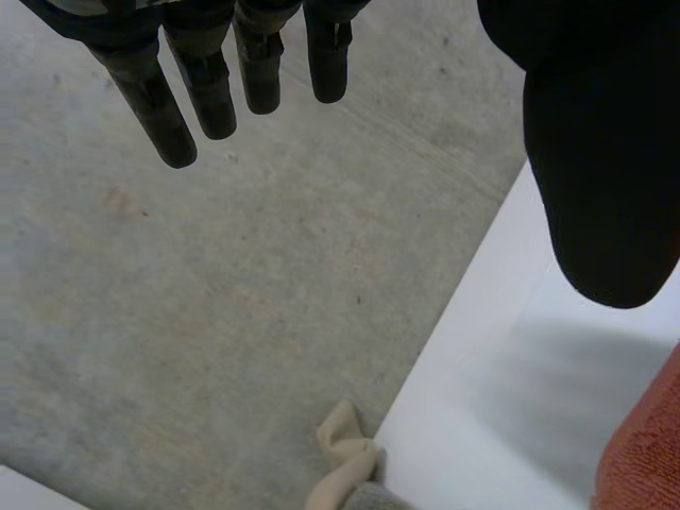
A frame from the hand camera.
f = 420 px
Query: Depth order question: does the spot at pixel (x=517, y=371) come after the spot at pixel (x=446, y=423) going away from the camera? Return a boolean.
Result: False
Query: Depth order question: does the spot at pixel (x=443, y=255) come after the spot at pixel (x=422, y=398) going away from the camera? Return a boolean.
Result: True
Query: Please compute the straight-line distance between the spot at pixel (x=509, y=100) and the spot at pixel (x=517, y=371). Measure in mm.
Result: 381
